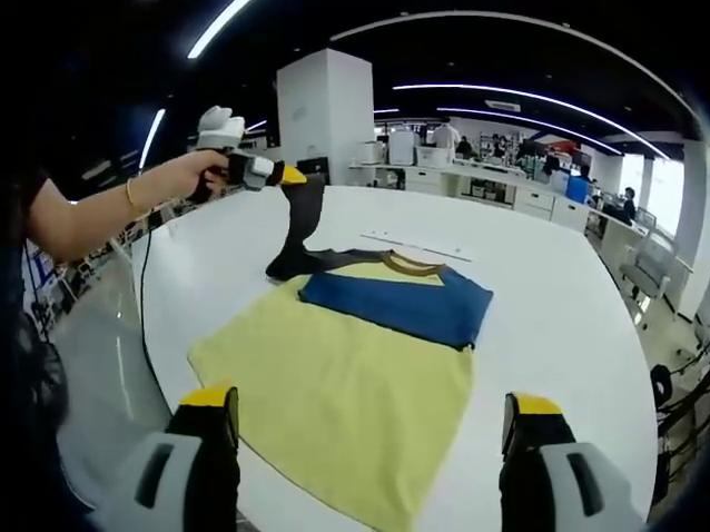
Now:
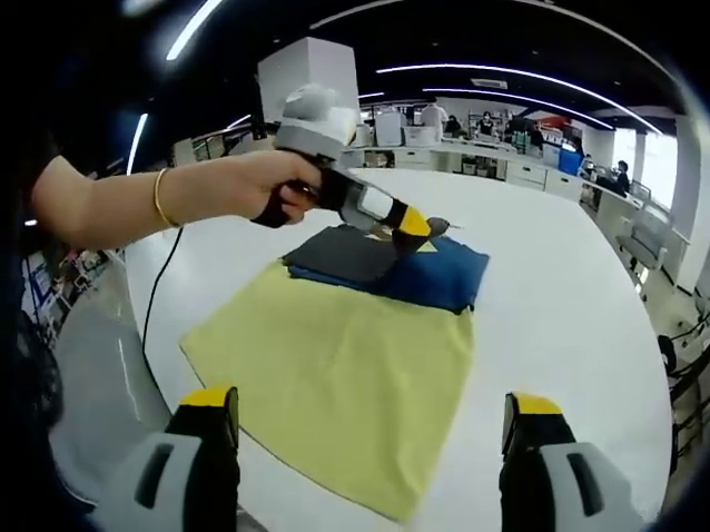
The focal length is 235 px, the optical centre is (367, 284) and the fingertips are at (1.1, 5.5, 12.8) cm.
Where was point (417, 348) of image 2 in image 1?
[419, 382]
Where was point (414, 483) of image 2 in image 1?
[411, 504]
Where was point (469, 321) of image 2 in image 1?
[469, 359]
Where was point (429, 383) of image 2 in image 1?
[427, 415]
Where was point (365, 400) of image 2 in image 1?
[366, 424]
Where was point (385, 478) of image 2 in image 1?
[383, 497]
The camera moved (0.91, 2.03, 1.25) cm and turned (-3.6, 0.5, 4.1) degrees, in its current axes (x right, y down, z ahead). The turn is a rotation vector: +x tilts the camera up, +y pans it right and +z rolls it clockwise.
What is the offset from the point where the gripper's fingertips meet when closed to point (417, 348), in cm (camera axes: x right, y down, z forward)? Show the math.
Same point in image 1: (419, 382)
Lens distortion: too large to triangulate
Estimated depth ≈ 23.5 cm
Right of the camera ≈ 5.3 cm
Down from the camera ≈ 6.8 cm
Offset = (right, down, depth) - fingertips = (5.3, 6.8, 23.5) - (1.1, 5.5, 12.8) = (4.2, 1.3, 10.7) cm
If I closed now, would that point be between the fingertips? no
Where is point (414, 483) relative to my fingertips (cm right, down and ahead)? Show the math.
Same point in image 1: (411, 504)
Lens distortion: too large to triangulate
Estimated depth ≈ 13.2 cm
Right of the camera ≈ 3.7 cm
Down from the camera ≈ 15.6 cm
Offset = (right, down, depth) - fingertips = (3.7, 15.6, 13.2) - (1.1, 5.5, 12.8) = (2.6, 10.1, 0.4) cm
If I closed now, would that point be between the fingertips? no
